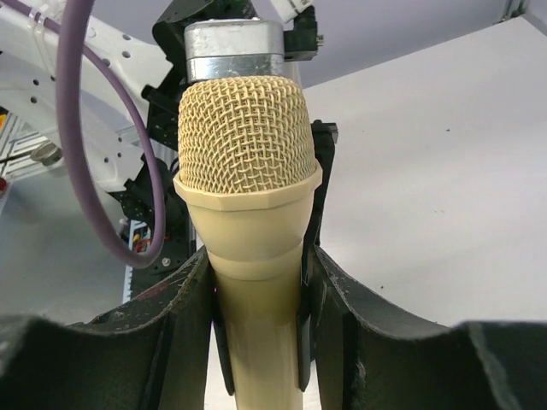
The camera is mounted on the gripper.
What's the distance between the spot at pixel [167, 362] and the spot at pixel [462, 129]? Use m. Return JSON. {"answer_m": 0.609}
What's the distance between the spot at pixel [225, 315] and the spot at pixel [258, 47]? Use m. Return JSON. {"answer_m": 0.115}
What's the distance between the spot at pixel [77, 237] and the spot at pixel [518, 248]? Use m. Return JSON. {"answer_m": 0.727}
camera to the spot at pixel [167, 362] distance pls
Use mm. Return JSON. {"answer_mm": 60}
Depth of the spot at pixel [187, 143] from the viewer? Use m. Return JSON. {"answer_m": 0.105}
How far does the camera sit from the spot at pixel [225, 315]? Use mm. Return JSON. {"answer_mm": 128}
